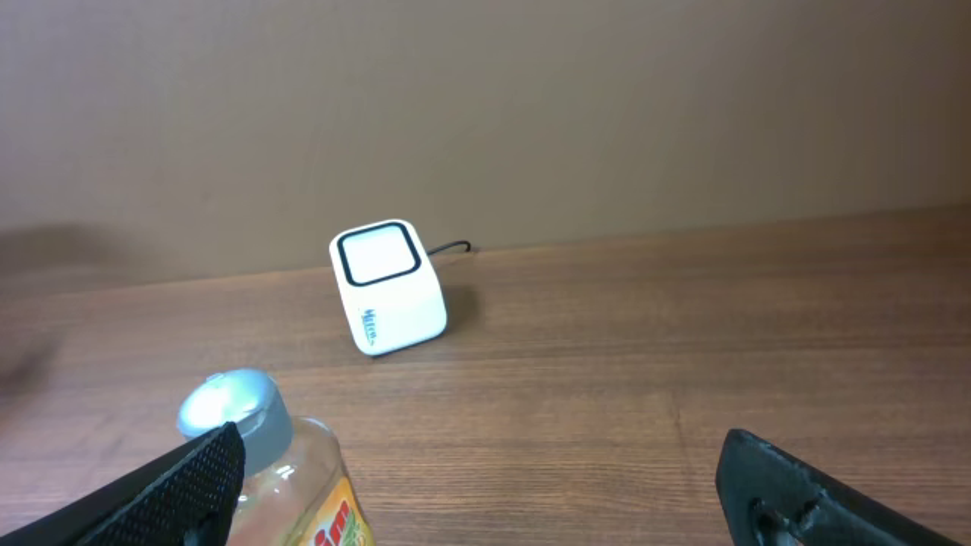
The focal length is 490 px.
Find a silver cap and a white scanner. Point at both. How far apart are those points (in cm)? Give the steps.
Silver cap: pixel (237, 396), depth ≈ 16.0 cm
White scanner: pixel (389, 287), depth ≈ 45.1 cm
Gap in the image plane ≈ 2.7 cm
Depth gap = 45.1 − 16.0 = 29.1 cm
Distance = √(gap in the image plane² + depth gap²) = √(2.7² + 29.1²) = 29.2 cm
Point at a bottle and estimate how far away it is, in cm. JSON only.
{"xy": [298, 508], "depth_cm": 16.9}
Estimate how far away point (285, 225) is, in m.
0.651
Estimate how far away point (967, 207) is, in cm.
54.0
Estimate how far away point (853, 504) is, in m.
0.065
